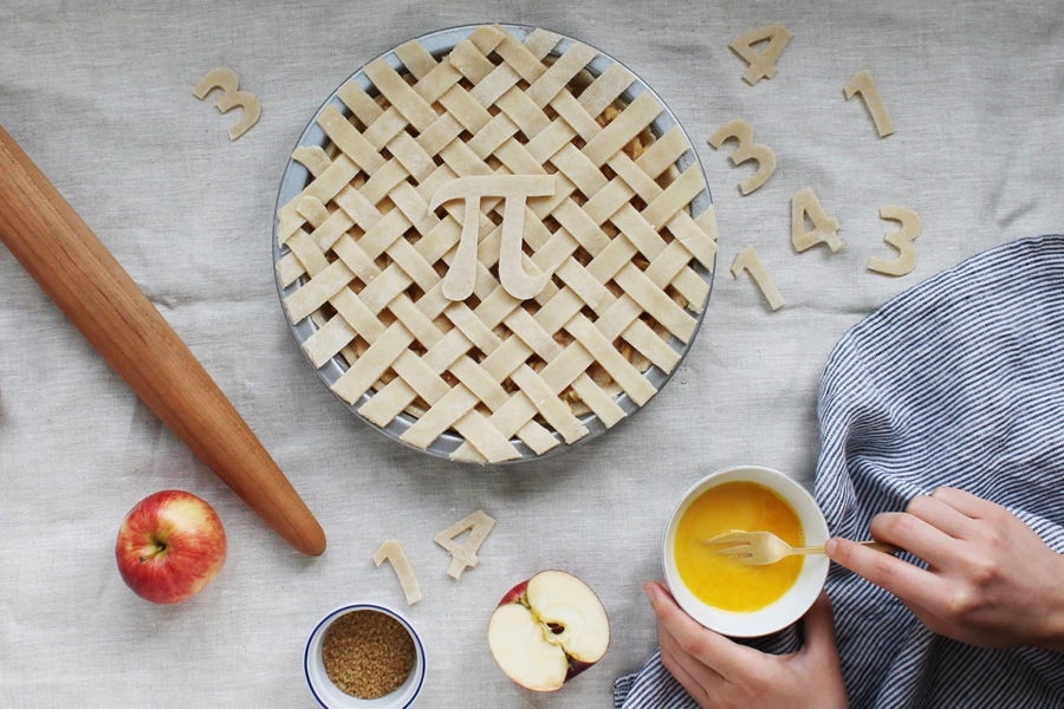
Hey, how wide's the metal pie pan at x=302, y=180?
~25.9 cm.
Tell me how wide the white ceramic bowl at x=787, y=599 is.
~10.0 cm.
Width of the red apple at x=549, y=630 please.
~7.2 cm.
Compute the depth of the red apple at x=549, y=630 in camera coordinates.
~84.7 cm.
